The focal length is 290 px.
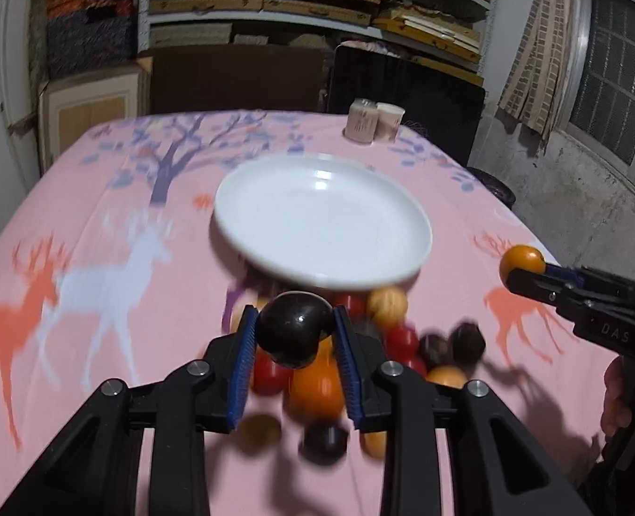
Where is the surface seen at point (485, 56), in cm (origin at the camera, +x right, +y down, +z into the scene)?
(114.3, -128.0, 129.7)

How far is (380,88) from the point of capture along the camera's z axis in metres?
1.24

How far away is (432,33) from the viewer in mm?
1108

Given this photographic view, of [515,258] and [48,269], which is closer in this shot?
[515,258]

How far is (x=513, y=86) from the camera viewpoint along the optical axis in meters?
1.14

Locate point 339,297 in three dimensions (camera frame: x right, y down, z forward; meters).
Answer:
(0.019, 0.034, 0.248)

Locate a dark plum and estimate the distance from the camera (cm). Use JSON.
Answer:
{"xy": [294, 329], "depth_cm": 10.2}

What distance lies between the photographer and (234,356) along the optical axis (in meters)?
0.08

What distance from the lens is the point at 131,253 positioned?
0.26 meters

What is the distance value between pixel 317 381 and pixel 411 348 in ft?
0.30

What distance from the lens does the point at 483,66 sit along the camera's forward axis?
1.34m

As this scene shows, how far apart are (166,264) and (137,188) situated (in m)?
0.16

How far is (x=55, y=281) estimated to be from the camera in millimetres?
202

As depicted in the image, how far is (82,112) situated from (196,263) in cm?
134.2

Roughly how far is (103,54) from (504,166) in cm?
231.4

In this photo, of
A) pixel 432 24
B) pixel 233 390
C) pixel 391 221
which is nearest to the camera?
pixel 233 390

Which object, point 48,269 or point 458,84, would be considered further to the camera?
point 458,84

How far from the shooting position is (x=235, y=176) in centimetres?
34.3
